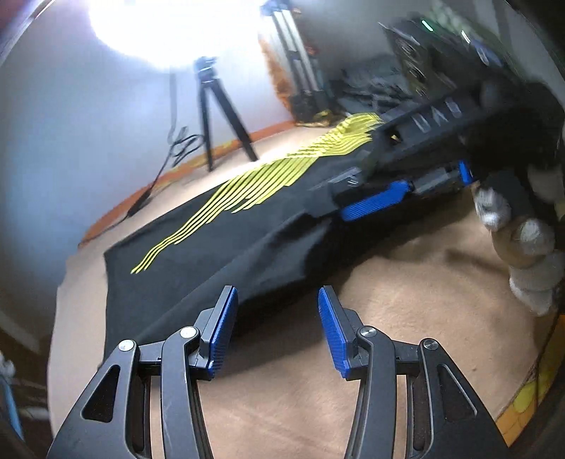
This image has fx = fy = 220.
> Check which of the surface at (311, 103) and the surface at (351, 246) is farther from the camera. Format: JSON
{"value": "surface at (311, 103)"}
> Guess how far the surface at (334, 171) is from the lens. Report lengths in mm. Format: JSON
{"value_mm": 227}
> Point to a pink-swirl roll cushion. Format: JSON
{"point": null}
